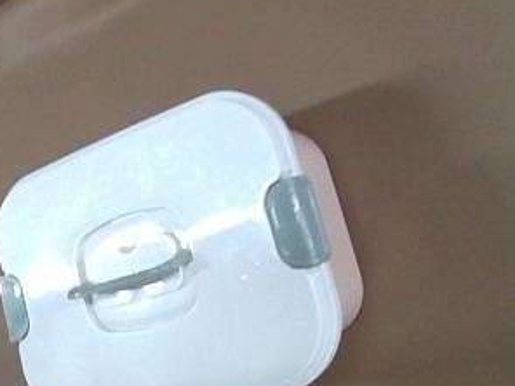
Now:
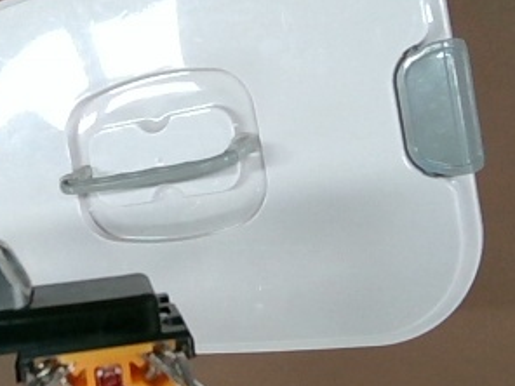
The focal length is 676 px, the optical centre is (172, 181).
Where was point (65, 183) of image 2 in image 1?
[71, 292]
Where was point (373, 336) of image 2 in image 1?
out of view
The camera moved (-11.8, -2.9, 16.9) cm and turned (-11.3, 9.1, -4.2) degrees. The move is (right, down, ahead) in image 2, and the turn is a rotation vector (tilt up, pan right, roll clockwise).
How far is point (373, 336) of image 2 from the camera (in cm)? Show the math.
In image 1: out of view, so can't triangulate
Depth: about 35.8 cm
